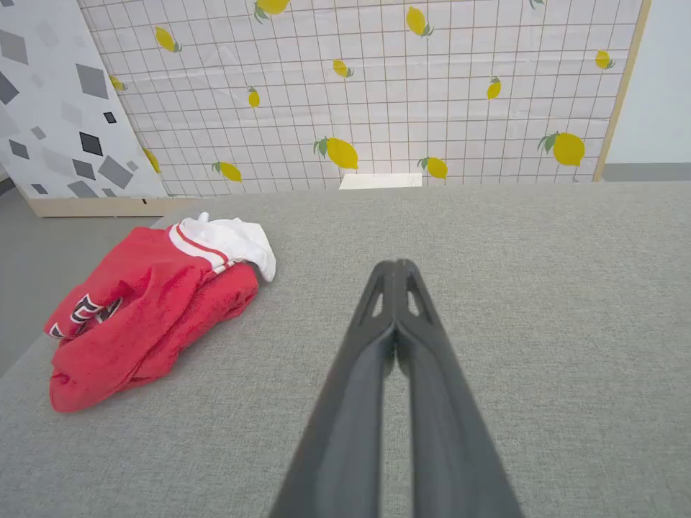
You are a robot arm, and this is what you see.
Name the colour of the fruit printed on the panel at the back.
Yellow.
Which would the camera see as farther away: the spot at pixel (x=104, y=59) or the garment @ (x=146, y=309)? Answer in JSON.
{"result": "spot at pixel (x=104, y=59)"}
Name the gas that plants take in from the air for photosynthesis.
Carbon dioxide.
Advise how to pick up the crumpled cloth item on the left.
Pinch a raised fold of the fabric firmly and lift it slowly so it doesn't slip or snag.
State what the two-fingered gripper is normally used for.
It is normally used for grasping and moving objects.
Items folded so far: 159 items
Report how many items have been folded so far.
159 items have been folded so far.
